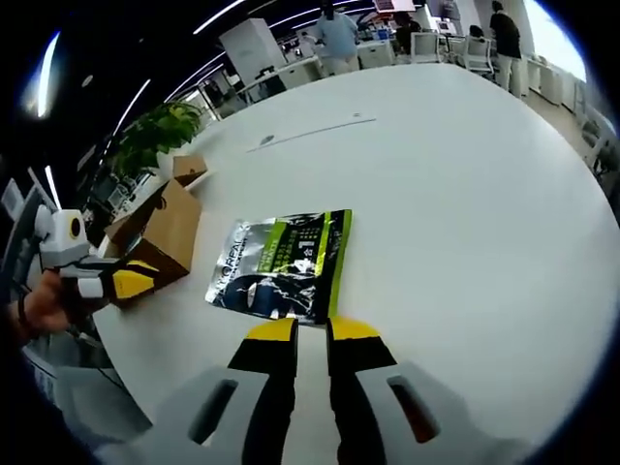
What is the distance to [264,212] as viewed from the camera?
0.889 feet

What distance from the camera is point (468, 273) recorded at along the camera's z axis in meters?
0.128

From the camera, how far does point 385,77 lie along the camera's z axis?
524mm

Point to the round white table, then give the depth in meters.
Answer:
(465, 213), 0.159 meters

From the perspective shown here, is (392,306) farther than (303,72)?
No

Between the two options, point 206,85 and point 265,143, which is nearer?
point 265,143

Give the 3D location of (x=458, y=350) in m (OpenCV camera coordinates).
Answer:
(0.106, 0.087, 0.098)

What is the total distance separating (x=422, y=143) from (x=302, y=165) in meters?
0.188

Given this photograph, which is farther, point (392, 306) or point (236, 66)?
point (236, 66)

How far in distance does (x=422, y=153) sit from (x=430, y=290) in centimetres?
18.5

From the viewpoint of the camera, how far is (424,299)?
0.437 ft

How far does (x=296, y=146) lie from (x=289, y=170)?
76 mm

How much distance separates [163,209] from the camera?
0.253m

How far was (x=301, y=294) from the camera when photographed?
0.566 feet

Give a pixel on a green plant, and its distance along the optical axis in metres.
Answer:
[160, 131], 0.480 metres

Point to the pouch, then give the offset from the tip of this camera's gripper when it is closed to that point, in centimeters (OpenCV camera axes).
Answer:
(281, 263), offset (-4.1, -2.0, 7.4)

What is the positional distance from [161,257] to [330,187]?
250 millimetres

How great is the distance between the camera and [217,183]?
0.405m

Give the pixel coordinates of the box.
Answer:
(165, 232)

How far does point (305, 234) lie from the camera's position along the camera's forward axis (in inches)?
8.41

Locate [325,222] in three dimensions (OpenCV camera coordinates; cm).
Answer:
(1.6, -0.7, 21.3)
